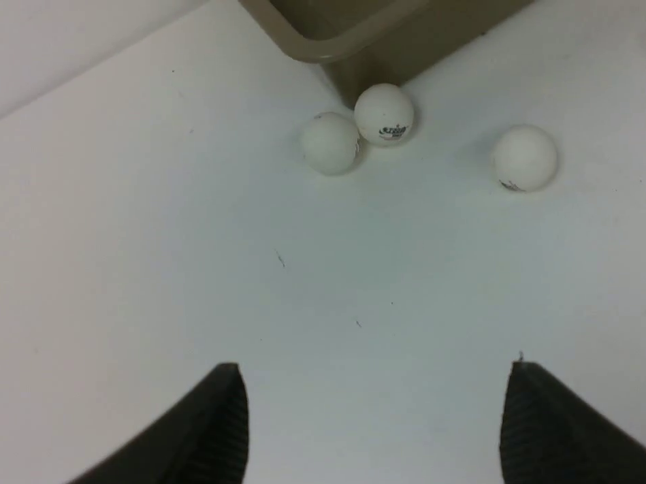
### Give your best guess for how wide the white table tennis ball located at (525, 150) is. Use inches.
Close to 1.4in.

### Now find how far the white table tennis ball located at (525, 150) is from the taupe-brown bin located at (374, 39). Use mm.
They're about 108mm apart.

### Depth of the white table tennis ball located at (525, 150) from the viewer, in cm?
It's 36.1cm away.

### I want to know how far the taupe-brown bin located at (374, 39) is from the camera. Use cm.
34.5cm.

